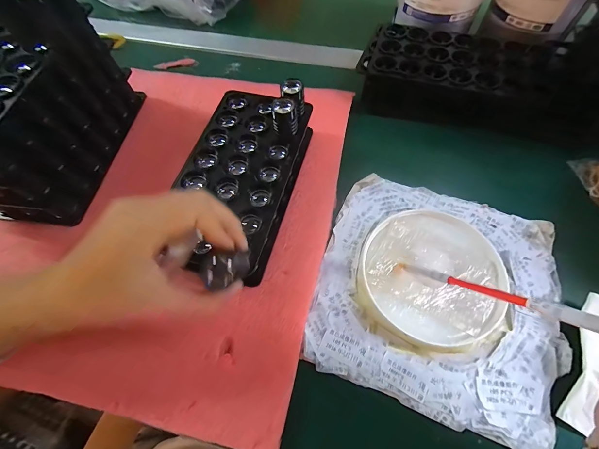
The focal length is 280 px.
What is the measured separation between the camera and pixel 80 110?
0.287 metres

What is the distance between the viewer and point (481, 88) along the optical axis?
31.0 centimetres

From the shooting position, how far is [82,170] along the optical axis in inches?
11.50

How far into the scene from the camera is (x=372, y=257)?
0.843ft

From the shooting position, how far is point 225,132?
28.8 centimetres

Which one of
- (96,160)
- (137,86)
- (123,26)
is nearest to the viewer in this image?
(96,160)

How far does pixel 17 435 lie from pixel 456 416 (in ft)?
3.746

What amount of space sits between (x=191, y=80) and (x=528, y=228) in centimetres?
42.7

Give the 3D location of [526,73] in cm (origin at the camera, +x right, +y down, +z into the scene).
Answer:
(25.0, -16.6, 31.3)

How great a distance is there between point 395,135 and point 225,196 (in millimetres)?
218

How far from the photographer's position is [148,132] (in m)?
0.356

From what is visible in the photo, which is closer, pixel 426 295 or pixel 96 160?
pixel 426 295

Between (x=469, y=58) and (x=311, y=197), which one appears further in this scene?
(x=469, y=58)

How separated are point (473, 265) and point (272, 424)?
0.677ft

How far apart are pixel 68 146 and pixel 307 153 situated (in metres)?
0.235

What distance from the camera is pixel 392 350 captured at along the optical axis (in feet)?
0.767

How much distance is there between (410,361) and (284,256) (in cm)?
13.7

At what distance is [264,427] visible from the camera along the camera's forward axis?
0.680ft

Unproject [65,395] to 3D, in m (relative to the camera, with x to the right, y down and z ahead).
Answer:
(-0.180, 0.132, 0.218)

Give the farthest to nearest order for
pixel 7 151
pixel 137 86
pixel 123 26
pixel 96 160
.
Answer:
1. pixel 123 26
2. pixel 137 86
3. pixel 96 160
4. pixel 7 151

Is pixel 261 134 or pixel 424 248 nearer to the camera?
pixel 424 248

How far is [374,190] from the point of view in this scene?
0.302 m

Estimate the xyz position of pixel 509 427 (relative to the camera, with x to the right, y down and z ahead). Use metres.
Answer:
(0.152, 0.148, 0.206)
